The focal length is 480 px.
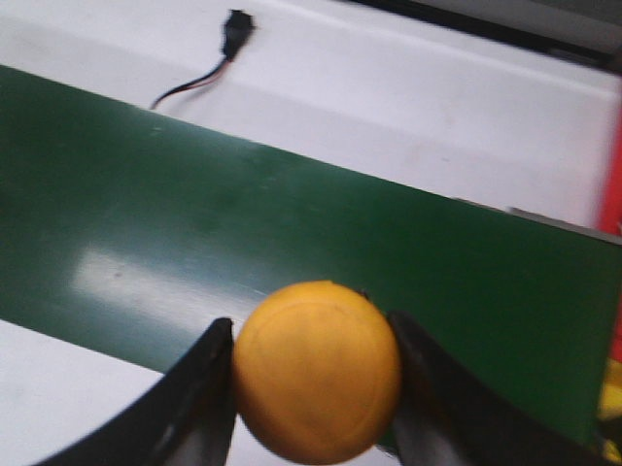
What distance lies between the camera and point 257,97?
390 mm

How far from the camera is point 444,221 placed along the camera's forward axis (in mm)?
286

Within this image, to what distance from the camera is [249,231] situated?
0.941 ft

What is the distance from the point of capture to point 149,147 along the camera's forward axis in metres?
0.303

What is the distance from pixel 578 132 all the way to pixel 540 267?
158mm

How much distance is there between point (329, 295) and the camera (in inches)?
4.04

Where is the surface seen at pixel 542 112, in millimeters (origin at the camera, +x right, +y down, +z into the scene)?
(186, -87, 383)

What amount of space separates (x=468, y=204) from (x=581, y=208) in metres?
0.128

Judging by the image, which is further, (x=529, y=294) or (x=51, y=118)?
(x=51, y=118)

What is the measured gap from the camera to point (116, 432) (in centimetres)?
6.9

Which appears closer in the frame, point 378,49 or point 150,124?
point 150,124

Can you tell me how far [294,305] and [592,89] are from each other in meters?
0.389

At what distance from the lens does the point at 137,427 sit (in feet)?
0.231

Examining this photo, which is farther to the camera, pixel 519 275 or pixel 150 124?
pixel 150 124

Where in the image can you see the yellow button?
[316,385]

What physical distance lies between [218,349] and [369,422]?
0.033 metres

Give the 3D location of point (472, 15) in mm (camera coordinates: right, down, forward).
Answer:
(136, -170, 397)

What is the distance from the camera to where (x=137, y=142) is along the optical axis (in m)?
0.305
